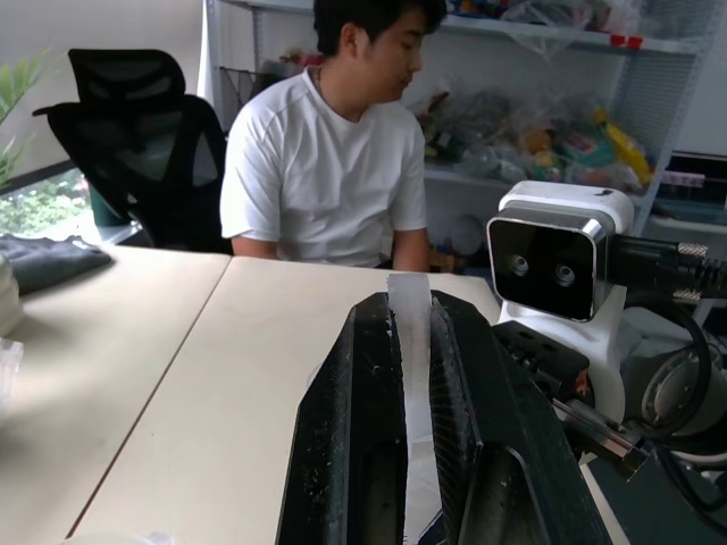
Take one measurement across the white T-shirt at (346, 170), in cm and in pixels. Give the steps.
Physical size ≈ 40.0 cm
Edge pixels: (228, 158), (423, 179)
Apparent size = √((423 − 228)² + (179 − 158)²) = 196 px
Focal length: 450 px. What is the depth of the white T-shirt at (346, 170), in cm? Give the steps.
Depth = focal length × physical size ÷ apparent size = 450 × 40.0 ÷ 196 = 91.8 cm
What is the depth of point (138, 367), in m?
0.436
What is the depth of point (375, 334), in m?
0.078
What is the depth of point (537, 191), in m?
0.165
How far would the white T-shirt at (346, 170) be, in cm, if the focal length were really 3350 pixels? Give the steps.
Depth = focal length × physical size ÷ apparent size = 3350 × 40.0 ÷ 196 = 683.7 cm
